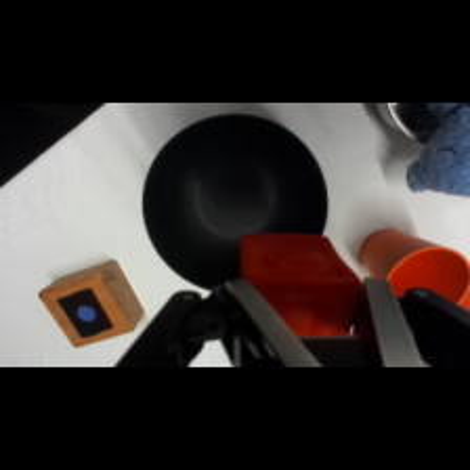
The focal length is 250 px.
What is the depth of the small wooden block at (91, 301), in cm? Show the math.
Physical size ~ 8.9 cm
Edge pixels: (77, 273), (109, 337)
Apparent size = sqrt((109 - 77)**2 + (337 - 273)**2) = 72 px
Distance from the camera = focal length * physical size / apparent size = 250 * 8.9 / 72 = 30.9 cm
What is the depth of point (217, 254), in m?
0.30
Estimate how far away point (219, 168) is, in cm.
28.3
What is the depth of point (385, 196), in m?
0.29
